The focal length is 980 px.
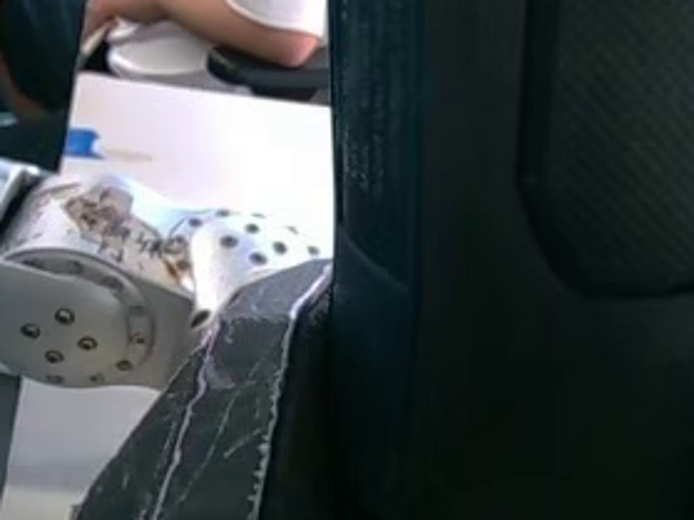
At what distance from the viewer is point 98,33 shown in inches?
53.63

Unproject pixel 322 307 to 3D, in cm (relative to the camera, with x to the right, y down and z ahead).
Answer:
(-0.2, 0.4, 8.3)

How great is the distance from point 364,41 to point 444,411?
0.086 feet

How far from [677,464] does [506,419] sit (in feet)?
0.044

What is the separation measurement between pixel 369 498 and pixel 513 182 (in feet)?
0.100

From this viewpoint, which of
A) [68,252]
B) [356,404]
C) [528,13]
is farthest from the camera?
[68,252]

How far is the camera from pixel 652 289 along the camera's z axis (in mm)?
62

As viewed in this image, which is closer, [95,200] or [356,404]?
[356,404]

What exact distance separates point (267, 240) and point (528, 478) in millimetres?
245

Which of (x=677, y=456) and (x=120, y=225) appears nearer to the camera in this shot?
(x=677, y=456)

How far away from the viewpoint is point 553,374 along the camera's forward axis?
65 millimetres

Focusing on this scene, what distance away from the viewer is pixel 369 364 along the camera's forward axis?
2.88 inches

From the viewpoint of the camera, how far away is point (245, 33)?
1.144 m

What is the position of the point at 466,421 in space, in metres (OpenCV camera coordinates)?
(0.009, 0.011, 0.069)

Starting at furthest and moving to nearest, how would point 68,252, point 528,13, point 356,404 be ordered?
point 68,252 → point 356,404 → point 528,13

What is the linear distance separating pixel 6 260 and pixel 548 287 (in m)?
0.265

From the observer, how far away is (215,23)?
1.171 metres

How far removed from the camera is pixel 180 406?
72 mm

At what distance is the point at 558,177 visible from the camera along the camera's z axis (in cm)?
5.9

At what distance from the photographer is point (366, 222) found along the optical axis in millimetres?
69

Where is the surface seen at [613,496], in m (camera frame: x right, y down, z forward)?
(0.019, 0.017, 0.069)

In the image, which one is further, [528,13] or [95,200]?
[95,200]

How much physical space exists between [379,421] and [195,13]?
3.852ft
